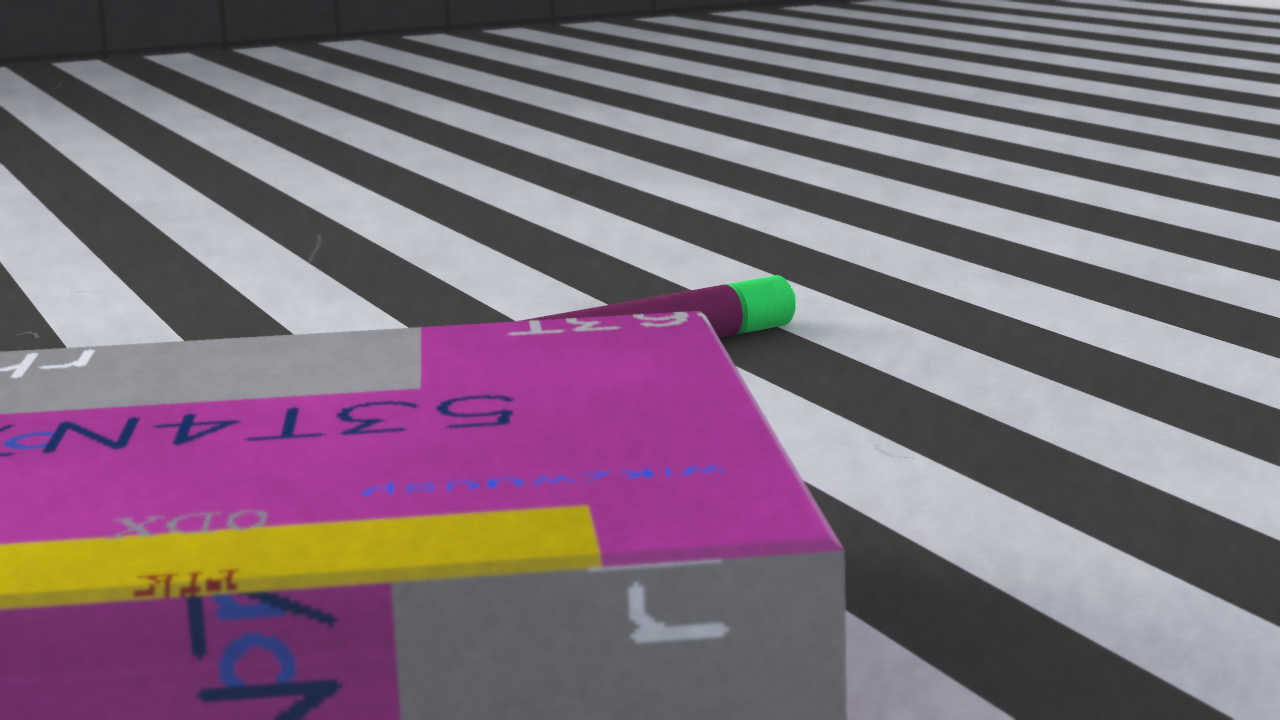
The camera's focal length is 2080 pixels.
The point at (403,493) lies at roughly 16.7cm from the camera.
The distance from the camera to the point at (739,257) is 38.7cm.
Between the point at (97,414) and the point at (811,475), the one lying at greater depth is the point at (811,475).
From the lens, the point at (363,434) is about 18.4cm away.
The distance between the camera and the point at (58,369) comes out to 21.1cm.
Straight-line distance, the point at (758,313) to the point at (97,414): 14.9cm.
